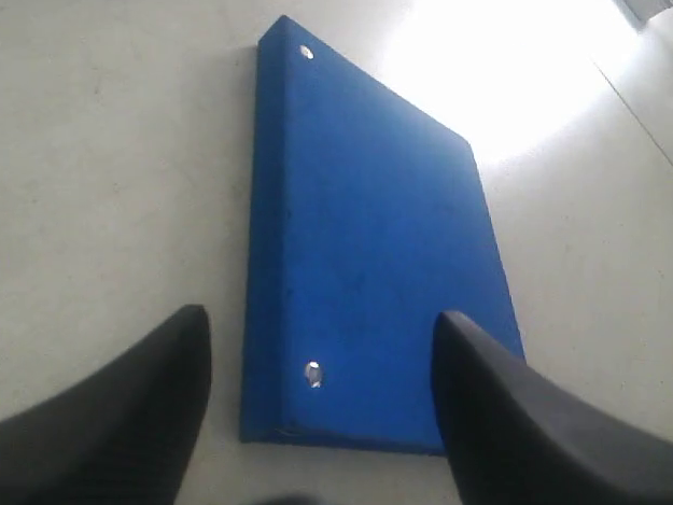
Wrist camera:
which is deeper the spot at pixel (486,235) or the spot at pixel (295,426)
The spot at pixel (486,235)

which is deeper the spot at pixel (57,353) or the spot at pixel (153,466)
The spot at pixel (57,353)

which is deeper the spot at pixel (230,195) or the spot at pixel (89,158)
The spot at pixel (230,195)

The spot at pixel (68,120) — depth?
~0.182 metres

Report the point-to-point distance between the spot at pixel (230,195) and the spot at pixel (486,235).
~0.150 metres

